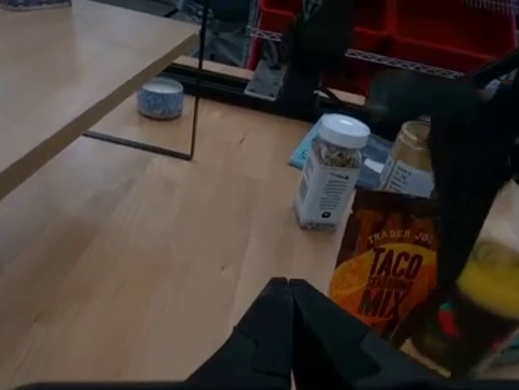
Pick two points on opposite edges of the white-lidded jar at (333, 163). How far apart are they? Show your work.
Physical span ~ 11.0 cm
Edges: (316, 228), (346, 116)
Span in the image = sqrt((346 - 316)**2 + (228 - 116)**2) = 116 px
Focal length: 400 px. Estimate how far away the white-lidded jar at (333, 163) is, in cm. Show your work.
Distance = focal length * physical span / span in the image = 400 * 11.0 / 116 = 37.9 cm
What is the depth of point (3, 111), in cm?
19.4
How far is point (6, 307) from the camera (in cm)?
27.7
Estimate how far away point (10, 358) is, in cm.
24.9
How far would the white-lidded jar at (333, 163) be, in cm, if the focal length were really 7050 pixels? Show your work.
Distance = focal length * physical span / span in the image = 7050 * 11.0 / 116 = 668.5 cm
